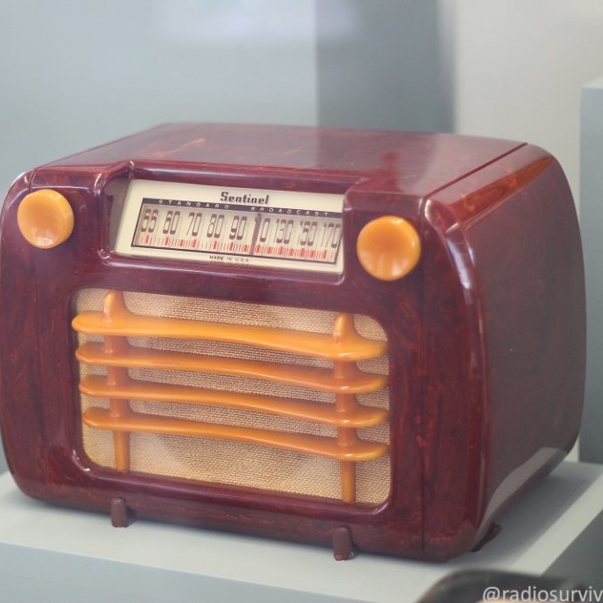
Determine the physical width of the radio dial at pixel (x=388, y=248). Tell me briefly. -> I'd estimate 0.031 m.
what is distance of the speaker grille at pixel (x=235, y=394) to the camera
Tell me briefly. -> Roughly 1.002 m from the viewpoint.
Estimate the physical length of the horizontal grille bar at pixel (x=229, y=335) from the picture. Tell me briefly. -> 0.159 m or so.
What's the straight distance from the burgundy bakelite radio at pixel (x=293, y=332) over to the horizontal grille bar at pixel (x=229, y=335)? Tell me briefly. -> About 0.033 m apart.
